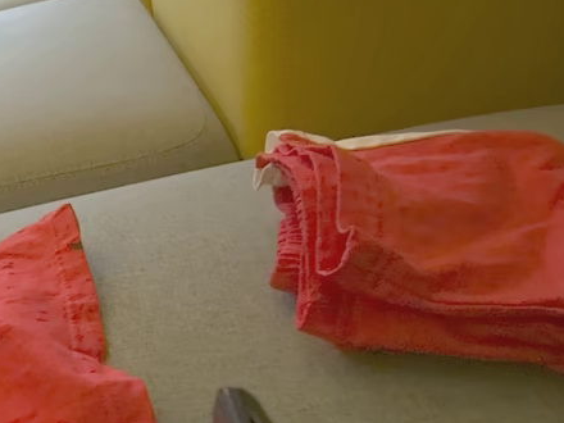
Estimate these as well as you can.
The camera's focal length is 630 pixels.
I need the actual distance from point (517,298) to point (89,369), not the on-screen one. Tell me briefly. A straight line from point (517,298) to point (89,369) would be 16.0 centimeters long.
Guess how far point (9,383) is from the lens. Tell me briefly. The estimated depth of point (9,383) from the camera is 23.9 centimeters.
So how far away from us is point (42,355) in this picture? Tell me briefly. Point (42,355) sits 24.6 centimeters from the camera.
What's the straight distance from point (9,383) over to point (51,54)? Tell me briefly. Point (9,383) and point (51,54) sit about 83.4 centimeters from each other.
